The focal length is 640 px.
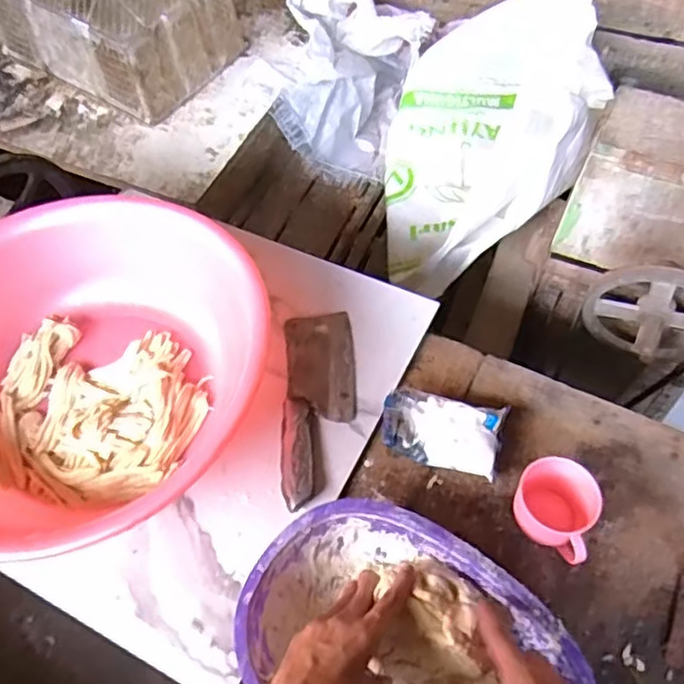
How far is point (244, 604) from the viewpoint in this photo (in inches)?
21.94

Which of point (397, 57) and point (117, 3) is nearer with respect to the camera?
point (117, 3)

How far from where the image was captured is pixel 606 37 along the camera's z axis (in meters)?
1.537

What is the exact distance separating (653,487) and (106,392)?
61.6 centimetres

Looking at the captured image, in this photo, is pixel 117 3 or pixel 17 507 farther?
pixel 117 3

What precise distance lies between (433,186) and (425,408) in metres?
0.667

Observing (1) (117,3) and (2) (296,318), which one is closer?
(2) (296,318)

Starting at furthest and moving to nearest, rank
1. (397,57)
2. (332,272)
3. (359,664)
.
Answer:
(397,57) → (332,272) → (359,664)

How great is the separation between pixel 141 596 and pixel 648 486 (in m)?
0.534

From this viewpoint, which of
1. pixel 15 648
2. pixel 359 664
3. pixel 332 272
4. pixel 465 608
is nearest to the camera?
pixel 359 664

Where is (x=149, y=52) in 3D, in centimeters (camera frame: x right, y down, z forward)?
(-38.3, -57.6, 127.3)

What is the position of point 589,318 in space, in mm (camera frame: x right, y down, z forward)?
(388, -37, 1003)

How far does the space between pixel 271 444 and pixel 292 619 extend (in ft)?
0.589

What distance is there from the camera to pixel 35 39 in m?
1.397

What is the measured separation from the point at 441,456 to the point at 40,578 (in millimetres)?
413

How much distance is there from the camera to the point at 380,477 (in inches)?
27.23

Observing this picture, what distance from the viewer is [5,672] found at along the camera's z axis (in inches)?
53.08

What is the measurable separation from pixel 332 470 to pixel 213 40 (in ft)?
3.696

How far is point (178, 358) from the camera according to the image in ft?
2.496

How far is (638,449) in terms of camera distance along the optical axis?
70.5 cm

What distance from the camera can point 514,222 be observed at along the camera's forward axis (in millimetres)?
1093

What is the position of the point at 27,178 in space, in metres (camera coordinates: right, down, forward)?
(-0.430, -0.223, 0.874)

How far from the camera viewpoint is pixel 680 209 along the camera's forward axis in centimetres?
90.0
